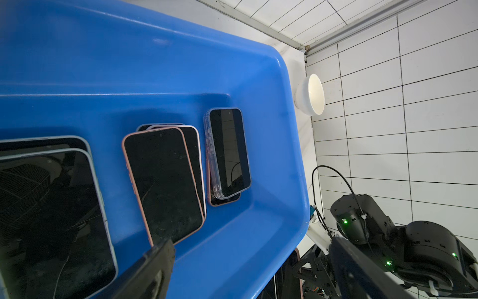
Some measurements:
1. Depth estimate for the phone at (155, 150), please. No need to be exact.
Estimated at 9 in.
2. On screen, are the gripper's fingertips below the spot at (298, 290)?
No.
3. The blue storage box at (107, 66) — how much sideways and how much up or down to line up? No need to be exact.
About 5 in left and 3 in up.
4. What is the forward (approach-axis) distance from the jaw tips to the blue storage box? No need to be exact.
Around 5 in forward.
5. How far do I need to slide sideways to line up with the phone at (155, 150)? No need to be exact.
About 5 in left.
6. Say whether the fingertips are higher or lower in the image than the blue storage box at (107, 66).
In the image, the fingertips appear lower than the blue storage box at (107, 66).
